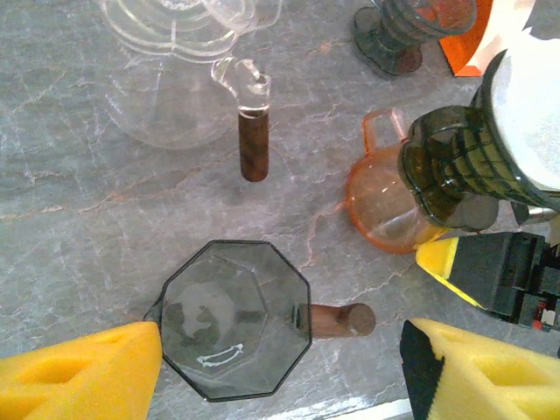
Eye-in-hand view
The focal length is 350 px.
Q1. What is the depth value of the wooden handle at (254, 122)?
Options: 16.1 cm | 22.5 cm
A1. 22.5 cm

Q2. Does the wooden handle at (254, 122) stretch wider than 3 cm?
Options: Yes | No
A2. No

